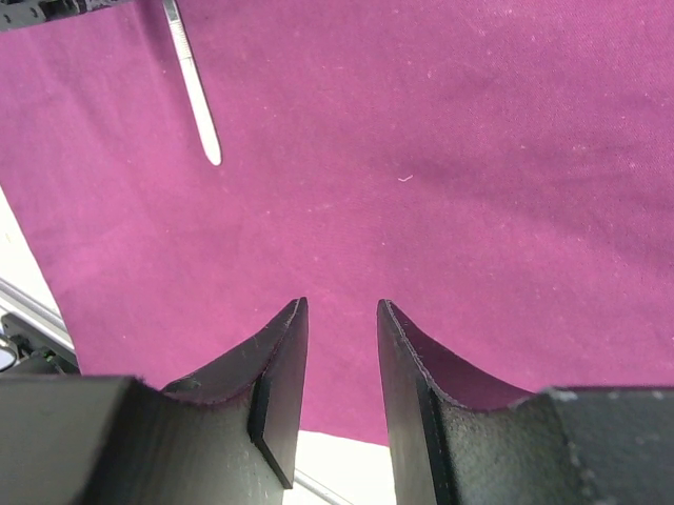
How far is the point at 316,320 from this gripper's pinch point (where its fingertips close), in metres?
0.15

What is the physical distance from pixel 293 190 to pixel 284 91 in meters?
0.06

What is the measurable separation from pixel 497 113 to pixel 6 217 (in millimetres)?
481

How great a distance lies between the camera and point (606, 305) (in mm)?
205

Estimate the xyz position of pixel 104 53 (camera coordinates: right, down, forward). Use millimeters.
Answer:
(-166, -142, 282)

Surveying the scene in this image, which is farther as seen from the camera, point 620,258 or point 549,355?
point 549,355

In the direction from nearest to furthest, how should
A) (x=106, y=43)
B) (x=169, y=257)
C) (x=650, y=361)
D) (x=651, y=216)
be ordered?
(x=651, y=216) < (x=650, y=361) < (x=106, y=43) < (x=169, y=257)

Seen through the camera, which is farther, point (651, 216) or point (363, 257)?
point (363, 257)

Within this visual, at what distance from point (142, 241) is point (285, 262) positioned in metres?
0.14

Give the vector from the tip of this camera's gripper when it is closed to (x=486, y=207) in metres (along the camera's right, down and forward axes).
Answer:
(0.073, -0.044, 0.063)

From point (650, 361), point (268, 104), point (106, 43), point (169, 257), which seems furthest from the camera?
point (169, 257)

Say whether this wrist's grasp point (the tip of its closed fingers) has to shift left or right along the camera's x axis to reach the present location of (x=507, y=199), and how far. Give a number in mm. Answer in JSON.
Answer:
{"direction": "right", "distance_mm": 82}

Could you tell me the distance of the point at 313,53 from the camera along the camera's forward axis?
8.65 inches

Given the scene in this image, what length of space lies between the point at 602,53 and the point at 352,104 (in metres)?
0.12

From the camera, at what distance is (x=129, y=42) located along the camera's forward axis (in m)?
0.27

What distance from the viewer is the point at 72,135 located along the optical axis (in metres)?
0.33

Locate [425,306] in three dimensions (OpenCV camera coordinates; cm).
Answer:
(4.8, 2.9, 25.0)

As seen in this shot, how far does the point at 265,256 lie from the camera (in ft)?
0.95

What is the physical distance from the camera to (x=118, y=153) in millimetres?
314

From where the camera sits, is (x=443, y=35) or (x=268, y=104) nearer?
(x=443, y=35)

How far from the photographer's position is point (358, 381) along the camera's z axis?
297 mm

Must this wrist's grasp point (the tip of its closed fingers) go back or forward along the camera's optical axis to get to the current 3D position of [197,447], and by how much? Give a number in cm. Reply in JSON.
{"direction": "back", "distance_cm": 10.0}

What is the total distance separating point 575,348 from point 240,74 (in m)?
0.24

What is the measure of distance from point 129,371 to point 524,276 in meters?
0.41

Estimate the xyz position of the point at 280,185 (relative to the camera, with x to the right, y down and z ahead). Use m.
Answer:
(-0.041, -0.046, 0.261)

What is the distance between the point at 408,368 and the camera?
8.5cm

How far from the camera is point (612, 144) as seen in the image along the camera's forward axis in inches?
7.02
